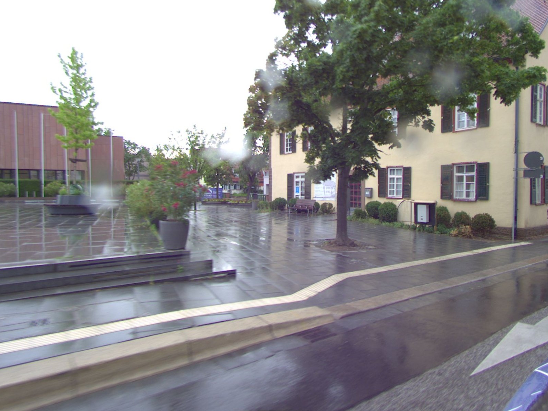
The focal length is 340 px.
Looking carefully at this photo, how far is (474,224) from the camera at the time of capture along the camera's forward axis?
528 inches

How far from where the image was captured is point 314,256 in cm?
856

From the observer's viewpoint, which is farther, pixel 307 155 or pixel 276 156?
pixel 276 156

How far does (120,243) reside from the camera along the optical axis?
7315 mm

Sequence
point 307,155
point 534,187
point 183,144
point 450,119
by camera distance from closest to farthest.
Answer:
point 307,155 < point 534,187 < point 450,119 < point 183,144

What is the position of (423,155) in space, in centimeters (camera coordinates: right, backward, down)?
(708, -1616, -229)

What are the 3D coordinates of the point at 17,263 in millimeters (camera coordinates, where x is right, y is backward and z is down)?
(-4083, -5403, 881)

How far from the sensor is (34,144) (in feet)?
119

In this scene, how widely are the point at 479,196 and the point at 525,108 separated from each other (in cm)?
355

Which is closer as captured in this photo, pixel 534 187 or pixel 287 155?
pixel 534 187

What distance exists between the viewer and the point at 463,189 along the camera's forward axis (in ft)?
48.7

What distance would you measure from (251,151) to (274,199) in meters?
10.5

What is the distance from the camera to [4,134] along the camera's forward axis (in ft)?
115

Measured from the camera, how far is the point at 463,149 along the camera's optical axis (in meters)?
14.6

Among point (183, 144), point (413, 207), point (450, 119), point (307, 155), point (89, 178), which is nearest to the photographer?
point (307, 155)

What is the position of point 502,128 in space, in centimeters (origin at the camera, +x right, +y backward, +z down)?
(901, -1339, -293)

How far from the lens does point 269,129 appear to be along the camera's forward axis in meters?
10.5

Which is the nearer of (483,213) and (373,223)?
(483,213)

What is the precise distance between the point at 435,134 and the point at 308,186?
9.21 meters

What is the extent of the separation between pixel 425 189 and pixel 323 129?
9527 millimetres

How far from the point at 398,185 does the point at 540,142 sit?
19.5 feet

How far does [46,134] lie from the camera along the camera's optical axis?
36599mm

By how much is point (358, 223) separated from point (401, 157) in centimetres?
433
